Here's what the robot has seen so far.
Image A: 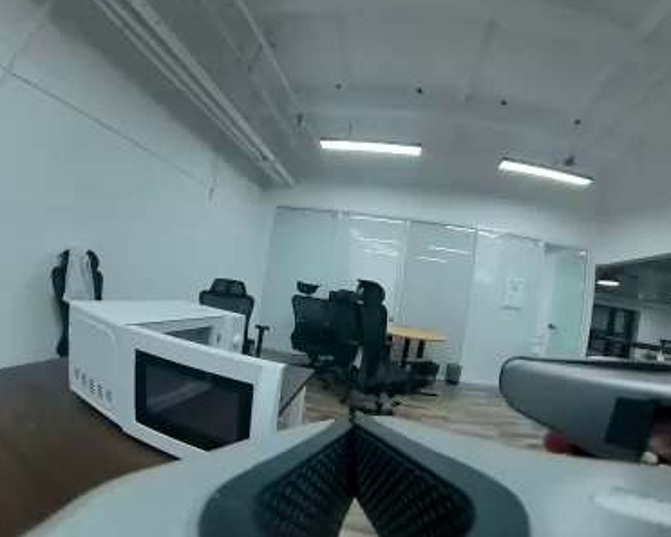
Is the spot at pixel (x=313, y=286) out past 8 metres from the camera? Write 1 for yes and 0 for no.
0
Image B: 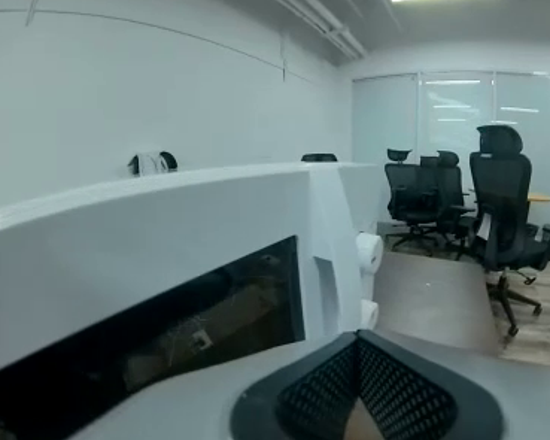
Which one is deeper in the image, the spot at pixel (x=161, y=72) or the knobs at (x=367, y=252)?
spot at pixel (x=161, y=72)
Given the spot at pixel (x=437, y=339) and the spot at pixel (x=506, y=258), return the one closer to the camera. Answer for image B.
spot at pixel (x=437, y=339)
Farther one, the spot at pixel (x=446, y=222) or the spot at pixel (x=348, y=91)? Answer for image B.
spot at pixel (x=348, y=91)
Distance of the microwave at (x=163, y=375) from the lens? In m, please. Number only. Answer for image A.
0.44
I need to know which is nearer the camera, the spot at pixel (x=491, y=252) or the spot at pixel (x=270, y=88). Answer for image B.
spot at pixel (x=491, y=252)
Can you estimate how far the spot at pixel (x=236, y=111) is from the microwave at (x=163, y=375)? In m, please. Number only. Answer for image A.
2.79
